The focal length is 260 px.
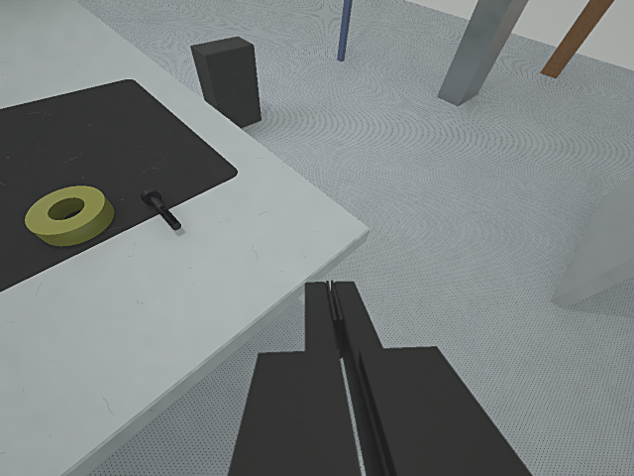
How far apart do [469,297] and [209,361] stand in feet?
3.34

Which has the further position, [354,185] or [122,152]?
[354,185]

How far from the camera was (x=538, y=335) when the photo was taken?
91.2 centimetres

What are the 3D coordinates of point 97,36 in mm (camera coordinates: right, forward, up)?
(-497, 592, 457)

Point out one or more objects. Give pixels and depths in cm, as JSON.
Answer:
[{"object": "bolt", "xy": [154, 199], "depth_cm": 29.3}]

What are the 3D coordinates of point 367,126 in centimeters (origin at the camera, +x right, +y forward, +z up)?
(31.6, 165.2, 70.4)

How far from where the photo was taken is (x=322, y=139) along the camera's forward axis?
1.53 meters

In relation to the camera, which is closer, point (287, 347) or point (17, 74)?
point (17, 74)

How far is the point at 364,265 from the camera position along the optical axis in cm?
103.2

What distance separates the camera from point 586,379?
837 millimetres

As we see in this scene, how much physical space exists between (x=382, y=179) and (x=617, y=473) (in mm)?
1226

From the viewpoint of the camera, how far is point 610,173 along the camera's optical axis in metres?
1.54

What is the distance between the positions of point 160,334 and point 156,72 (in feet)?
1.72

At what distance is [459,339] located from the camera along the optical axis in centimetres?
88.3

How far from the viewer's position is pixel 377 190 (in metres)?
1.30

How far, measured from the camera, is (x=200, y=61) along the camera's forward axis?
1.23 metres

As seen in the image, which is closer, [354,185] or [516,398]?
[516,398]

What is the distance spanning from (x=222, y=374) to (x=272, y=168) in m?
0.68
